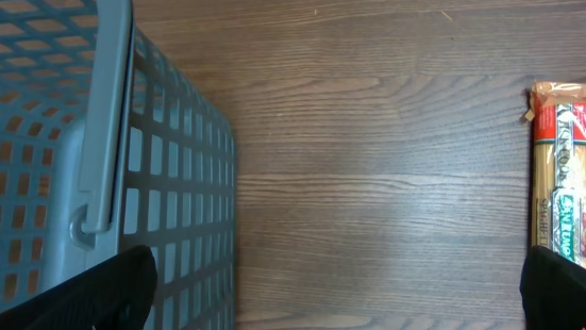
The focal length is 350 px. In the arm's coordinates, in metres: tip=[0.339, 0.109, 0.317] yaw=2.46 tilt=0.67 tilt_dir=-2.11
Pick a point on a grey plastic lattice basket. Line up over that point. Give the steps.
Grey plastic lattice basket: at (115, 169)
Going straight down, the gripper lands at: (361, 225)
Offset right in the picture ≈ -0.109 m
Offset up in the picture ≈ 0.033 m
Picture right, in the arm's axes = (cos(yaw), sin(yaw)) = (cos(2.46), sin(2.46)) = (-0.777, 0.630)
Picture up, in the arm's axes = (-sin(yaw), cos(yaw)) = (-0.630, -0.777)
Move = offset right × picture right + offset up × picture up = -0.109 × (-0.777, 0.630) + 0.033 × (-0.630, -0.777) = (0.064, -0.094) m
New position = tip + move = (0.339, 0.109) + (0.064, -0.094) = (0.403, 0.015) m
Distance to move = √(0.064² + (-0.094)²) = 0.114 m
Lined up before moving (within 0.02 m)? 0.114 ≥ 0.02, so no
